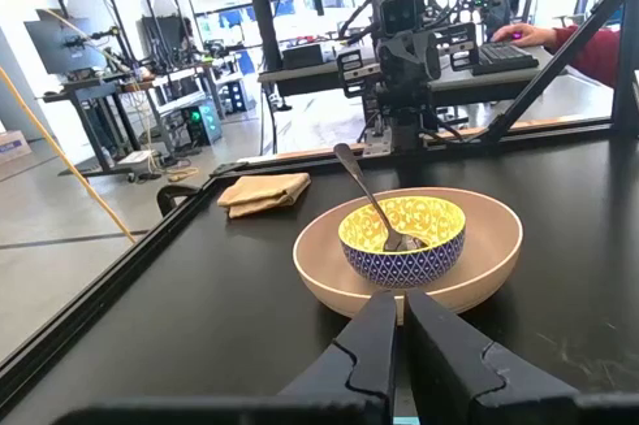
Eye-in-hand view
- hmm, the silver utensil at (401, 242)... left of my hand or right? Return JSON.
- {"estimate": "right"}
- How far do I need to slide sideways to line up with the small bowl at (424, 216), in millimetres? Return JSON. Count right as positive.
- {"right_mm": 54}
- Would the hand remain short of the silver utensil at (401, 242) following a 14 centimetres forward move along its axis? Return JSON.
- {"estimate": true}
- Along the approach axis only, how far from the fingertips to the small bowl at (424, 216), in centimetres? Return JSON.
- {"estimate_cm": 32.7}
